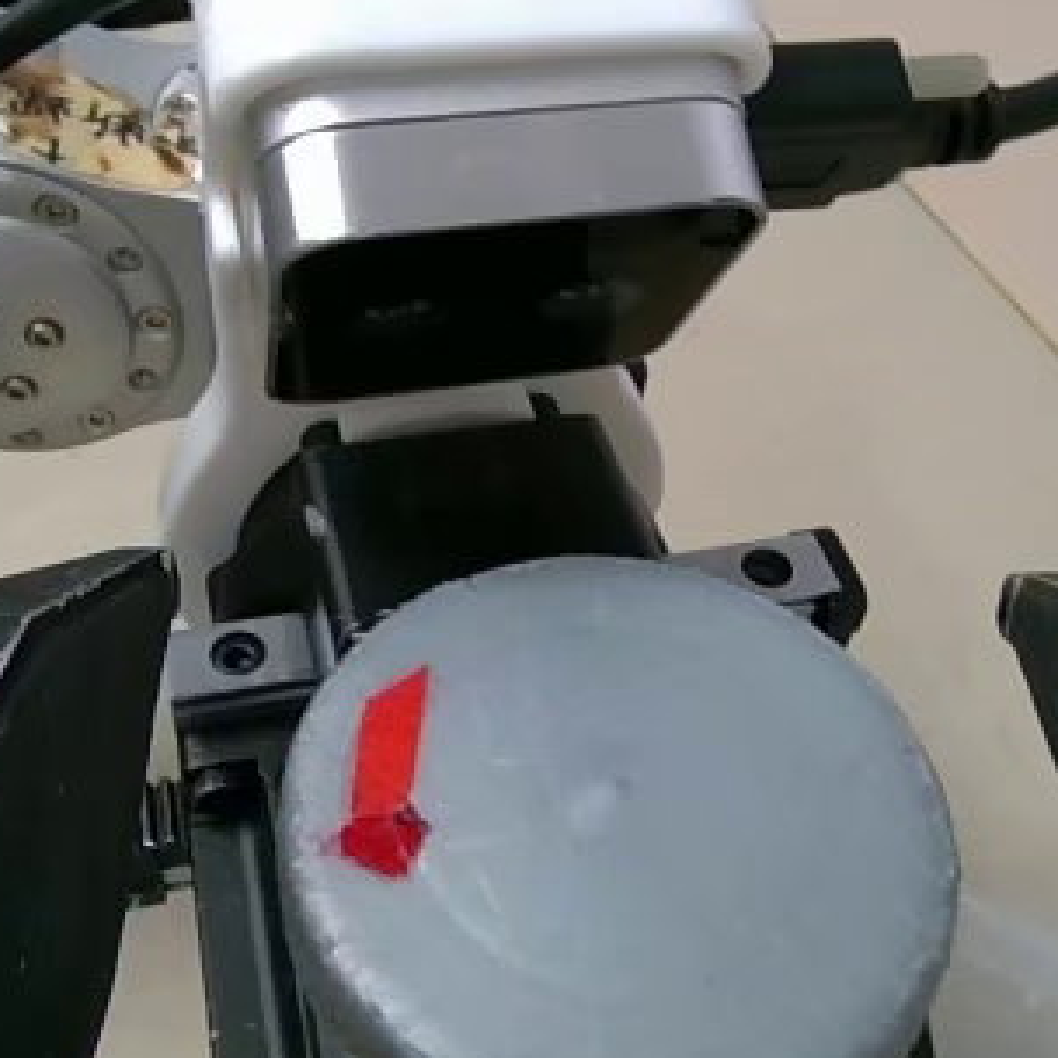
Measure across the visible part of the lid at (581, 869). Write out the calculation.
Real size: about 4.6 cm
Edges: (287, 770), (936, 990)
Size in the image = sqrt((936 - 287)^2 + (990 - 770)^2) = 685 px
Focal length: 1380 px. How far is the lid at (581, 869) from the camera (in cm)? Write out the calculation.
Depth = focal length * real size / size in the image = 1380 * 4.6 / 685 = 9.3 cm
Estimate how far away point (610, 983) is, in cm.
8.7
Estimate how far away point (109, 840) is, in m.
0.086
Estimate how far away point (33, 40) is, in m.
0.137
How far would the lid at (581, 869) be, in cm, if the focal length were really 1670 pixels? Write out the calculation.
Depth = focal length * real size / size in the image = 1670 * 4.6 / 685 = 11.2 cm
